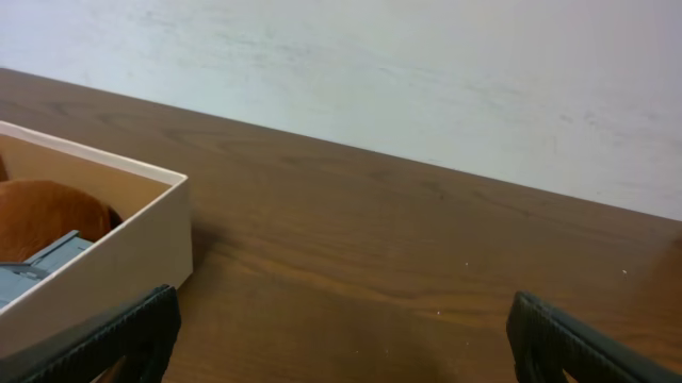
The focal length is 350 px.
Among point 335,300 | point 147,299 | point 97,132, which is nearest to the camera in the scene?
point 147,299

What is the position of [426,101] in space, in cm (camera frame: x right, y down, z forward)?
(14.6, -14.5, 56.5)

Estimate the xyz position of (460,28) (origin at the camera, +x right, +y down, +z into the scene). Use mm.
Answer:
(182, -240, 508)

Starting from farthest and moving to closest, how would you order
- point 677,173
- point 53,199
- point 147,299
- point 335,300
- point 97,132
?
point 677,173 → point 97,132 → point 335,300 → point 53,199 → point 147,299

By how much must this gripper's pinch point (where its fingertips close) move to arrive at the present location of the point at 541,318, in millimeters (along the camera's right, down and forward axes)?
(48, -5, -15)

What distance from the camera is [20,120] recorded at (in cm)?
49.1

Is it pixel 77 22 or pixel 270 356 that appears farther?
pixel 77 22

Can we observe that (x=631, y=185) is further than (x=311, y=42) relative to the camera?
Yes

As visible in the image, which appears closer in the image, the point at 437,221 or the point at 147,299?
the point at 147,299

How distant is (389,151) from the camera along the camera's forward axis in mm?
616

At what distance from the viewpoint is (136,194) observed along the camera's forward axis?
277mm

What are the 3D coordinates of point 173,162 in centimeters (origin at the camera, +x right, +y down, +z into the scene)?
(-22.4, -3.8, 46.9)

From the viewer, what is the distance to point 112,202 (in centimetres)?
28.8

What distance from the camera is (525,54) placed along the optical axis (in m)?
0.513

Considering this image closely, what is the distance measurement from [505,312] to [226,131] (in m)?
0.482

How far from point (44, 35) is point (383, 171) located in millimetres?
645

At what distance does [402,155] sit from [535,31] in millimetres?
270

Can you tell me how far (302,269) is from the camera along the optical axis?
34.2 centimetres

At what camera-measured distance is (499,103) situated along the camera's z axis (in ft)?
1.806

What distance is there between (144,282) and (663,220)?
2.560 feet

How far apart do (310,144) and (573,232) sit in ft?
1.410

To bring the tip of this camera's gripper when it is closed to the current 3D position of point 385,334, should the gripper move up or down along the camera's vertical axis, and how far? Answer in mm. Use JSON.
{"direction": "down", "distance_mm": 89}

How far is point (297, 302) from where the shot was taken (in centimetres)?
30.7

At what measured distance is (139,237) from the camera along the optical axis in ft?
0.729

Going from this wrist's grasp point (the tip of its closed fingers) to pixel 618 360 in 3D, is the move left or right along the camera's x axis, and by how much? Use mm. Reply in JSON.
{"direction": "right", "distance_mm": 49}

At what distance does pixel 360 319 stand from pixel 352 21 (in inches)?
16.98

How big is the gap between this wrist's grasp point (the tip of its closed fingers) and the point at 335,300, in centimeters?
23.1
